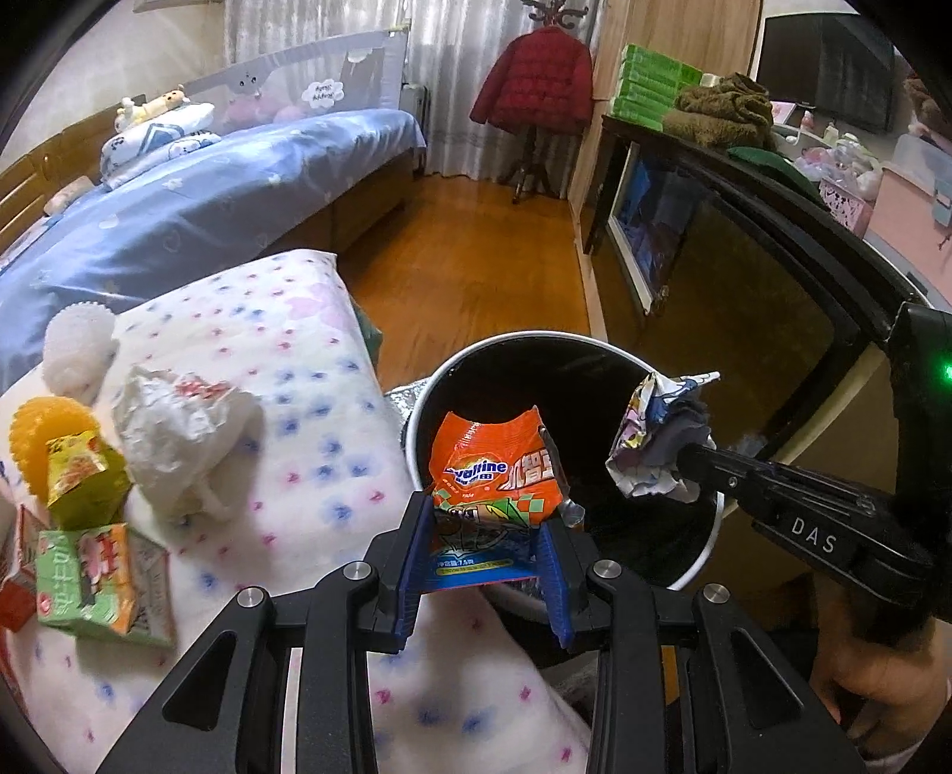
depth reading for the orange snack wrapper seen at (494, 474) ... 114 mm
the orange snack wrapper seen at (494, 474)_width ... 40 mm
